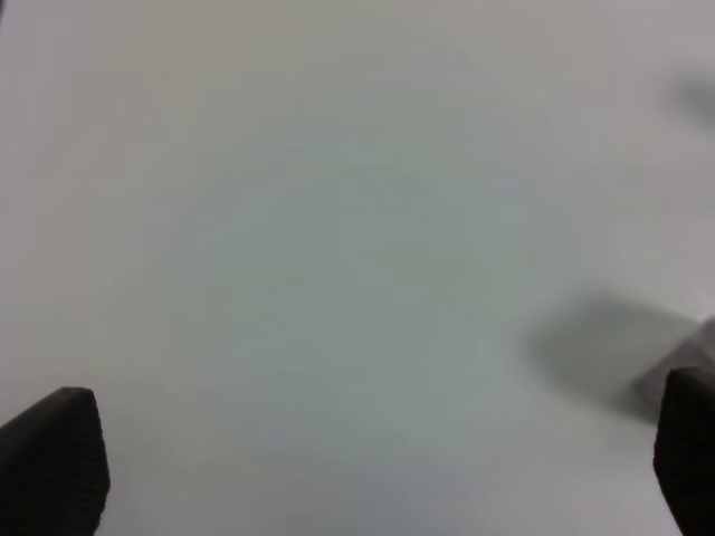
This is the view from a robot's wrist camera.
Distance of the spot at (694, 415) from the lens (mm)? No need to be exact. Tell me briefly.
Answer:
The depth is 108 mm.
Distance of the spot at (660, 447) from the lens (mm)? No need to be exact. Tell me briefly.
Answer:
The depth is 121 mm.
Distance of the spot at (102, 400) from the lens (mm)? No need to be exact. Tell me briefly.
Answer:
The depth is 360 mm.
Distance of the spot at (669, 491) from the lens (mm)? No need to be exact. Tell me briefly.
Answer:
The depth is 117 mm.
Distance of the spot at (86, 510) from the lens (mm)? No need to be exact. Tell me briefly.
Answer:
The depth is 113 mm.
